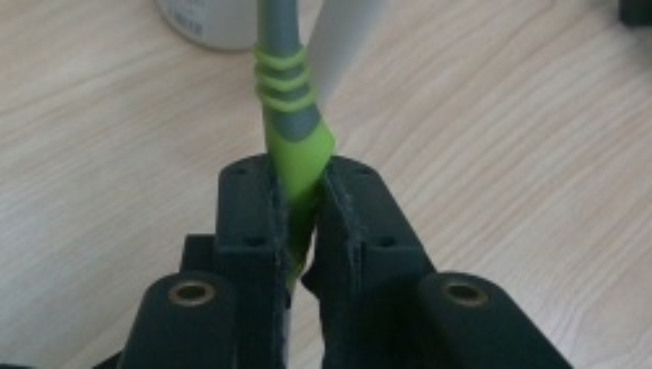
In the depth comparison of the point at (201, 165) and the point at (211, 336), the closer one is the point at (211, 336).
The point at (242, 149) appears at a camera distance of 24 cm.
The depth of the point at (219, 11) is 23 cm.
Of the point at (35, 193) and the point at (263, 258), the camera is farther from the point at (35, 193).
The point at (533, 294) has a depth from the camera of 25 cm.
